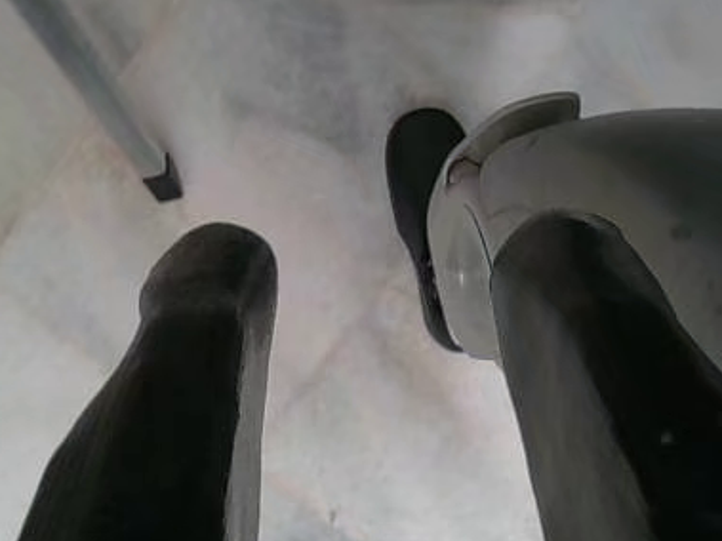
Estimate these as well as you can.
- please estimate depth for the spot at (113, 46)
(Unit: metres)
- around 0.576 m
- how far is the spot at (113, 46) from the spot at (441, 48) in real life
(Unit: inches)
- around 9.8 in
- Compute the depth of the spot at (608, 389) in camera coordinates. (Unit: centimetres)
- around 7.1 cm
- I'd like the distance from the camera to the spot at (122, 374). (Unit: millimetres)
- around 70 mm
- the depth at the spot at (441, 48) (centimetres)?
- around 58.0 cm
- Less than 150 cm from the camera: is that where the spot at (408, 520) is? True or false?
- true
